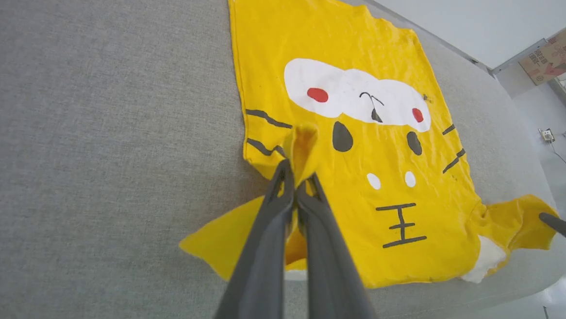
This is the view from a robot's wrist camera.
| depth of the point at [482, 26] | 112.0 cm |
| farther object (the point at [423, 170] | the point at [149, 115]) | the point at [423, 170] |
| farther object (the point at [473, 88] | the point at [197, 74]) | the point at [473, 88] |
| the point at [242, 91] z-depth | 21.7 cm |
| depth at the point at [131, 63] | 18.7 cm |
